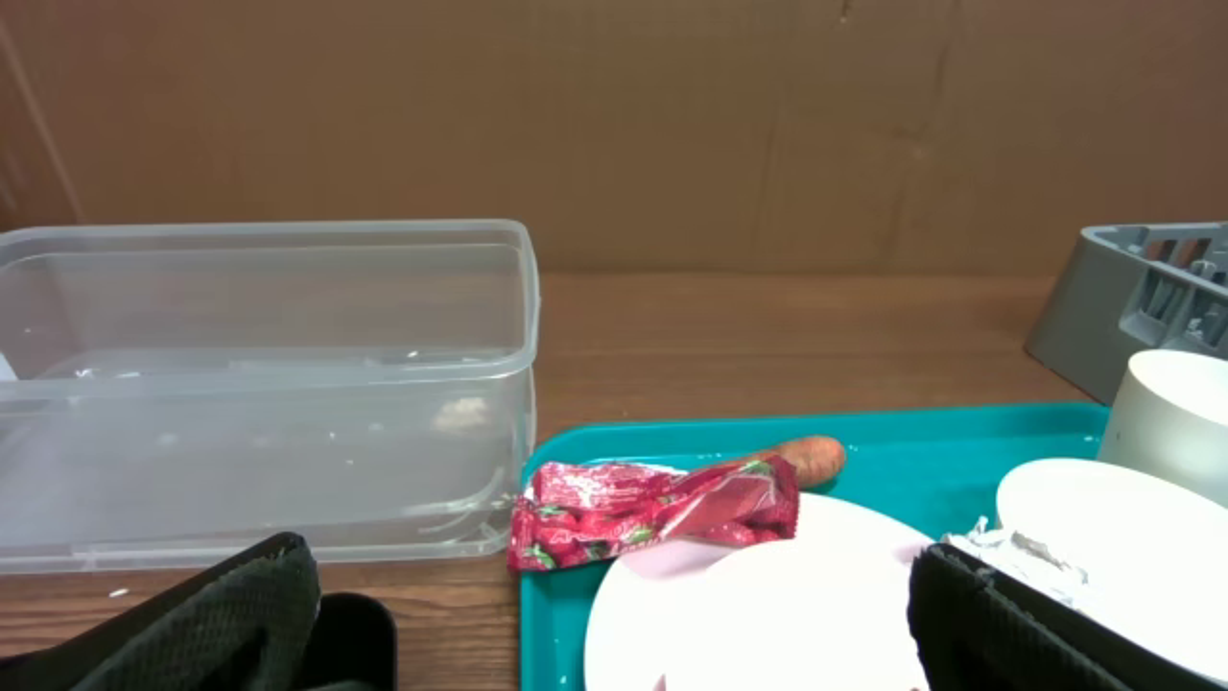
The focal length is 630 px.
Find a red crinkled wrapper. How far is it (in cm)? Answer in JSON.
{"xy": [595, 511], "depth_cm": 28.1}
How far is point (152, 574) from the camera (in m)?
0.285
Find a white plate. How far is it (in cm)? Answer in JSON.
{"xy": [634, 645], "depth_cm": 25.3}
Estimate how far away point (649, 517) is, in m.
0.277
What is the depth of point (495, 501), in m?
0.320
